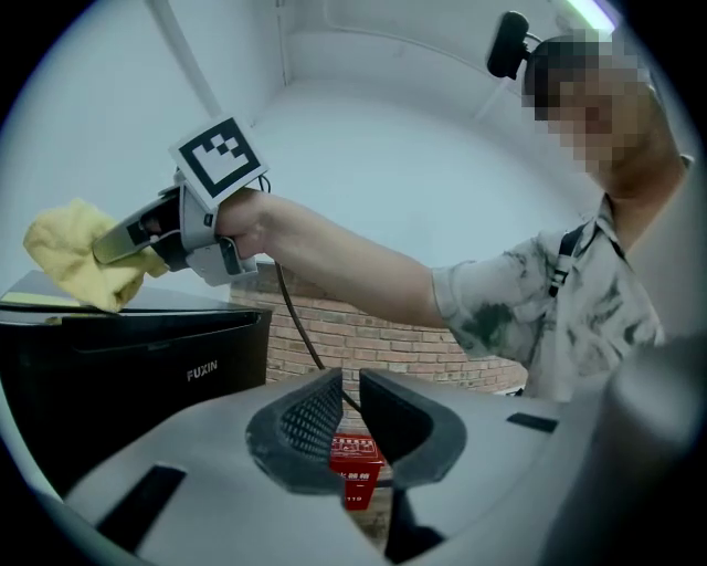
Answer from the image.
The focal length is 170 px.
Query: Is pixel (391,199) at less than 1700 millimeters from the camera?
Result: yes
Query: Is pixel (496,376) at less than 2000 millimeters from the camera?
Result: yes
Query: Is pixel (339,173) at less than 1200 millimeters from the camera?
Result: yes
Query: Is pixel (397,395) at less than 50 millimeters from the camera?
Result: no
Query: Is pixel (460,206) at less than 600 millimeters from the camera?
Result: no
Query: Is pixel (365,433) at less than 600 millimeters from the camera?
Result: no
